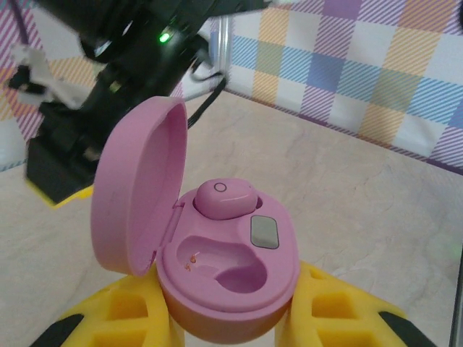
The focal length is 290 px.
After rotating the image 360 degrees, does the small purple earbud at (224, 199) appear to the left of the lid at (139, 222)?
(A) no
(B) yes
(A) no
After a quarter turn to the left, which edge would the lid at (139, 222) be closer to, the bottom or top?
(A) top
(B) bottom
(B) bottom
